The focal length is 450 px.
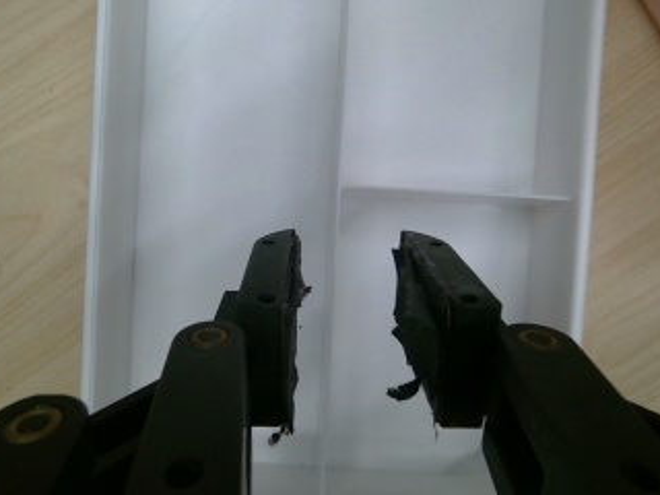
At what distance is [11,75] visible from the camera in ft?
0.530

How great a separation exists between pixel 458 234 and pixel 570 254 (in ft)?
0.123

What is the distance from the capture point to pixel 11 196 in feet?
0.534

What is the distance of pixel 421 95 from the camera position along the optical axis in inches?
6.59

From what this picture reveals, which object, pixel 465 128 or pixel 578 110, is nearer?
pixel 578 110

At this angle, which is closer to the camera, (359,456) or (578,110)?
(578,110)

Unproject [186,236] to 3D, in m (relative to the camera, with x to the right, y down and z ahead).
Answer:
(-0.054, -0.004, 0.166)

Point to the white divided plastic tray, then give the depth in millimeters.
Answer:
(450, 114), 168 millimeters

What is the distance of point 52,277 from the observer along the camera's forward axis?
164 mm

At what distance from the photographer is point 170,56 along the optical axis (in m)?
0.163

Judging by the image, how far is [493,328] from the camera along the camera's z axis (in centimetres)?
7.8

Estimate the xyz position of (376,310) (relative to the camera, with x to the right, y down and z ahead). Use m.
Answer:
(0.017, 0.024, 0.169)

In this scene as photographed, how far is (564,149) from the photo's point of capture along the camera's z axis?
15.4cm

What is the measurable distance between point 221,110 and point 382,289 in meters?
0.090

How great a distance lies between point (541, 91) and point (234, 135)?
0.115 metres

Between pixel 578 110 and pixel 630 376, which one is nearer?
pixel 578 110

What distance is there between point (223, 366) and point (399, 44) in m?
0.143

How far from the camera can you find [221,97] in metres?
0.165
